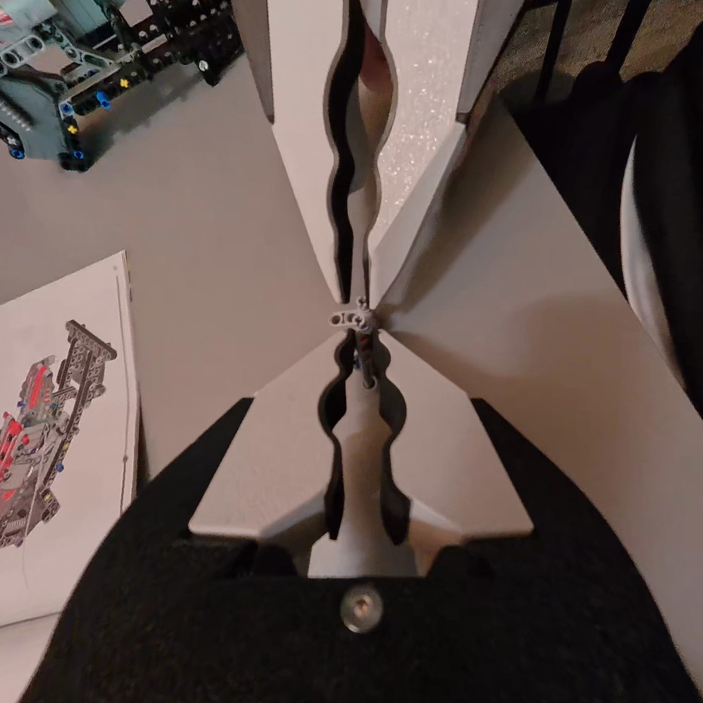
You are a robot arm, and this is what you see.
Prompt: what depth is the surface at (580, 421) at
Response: Depth: 13.5 centimetres.

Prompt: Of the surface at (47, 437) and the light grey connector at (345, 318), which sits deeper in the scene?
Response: The surface at (47, 437) lies farther out.

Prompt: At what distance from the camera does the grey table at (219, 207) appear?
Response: Close to 21.8 centimetres.

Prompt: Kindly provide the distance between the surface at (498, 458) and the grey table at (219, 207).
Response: Just about 21.2 centimetres.

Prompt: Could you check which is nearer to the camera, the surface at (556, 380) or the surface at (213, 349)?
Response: That's the surface at (556, 380).

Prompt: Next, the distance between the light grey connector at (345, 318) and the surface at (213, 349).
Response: About 8.5 centimetres apart.

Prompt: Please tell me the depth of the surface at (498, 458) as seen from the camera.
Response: The surface at (498, 458) sits about 7.6 centimetres away.

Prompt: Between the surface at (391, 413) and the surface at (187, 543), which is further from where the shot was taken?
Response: That's the surface at (391, 413).

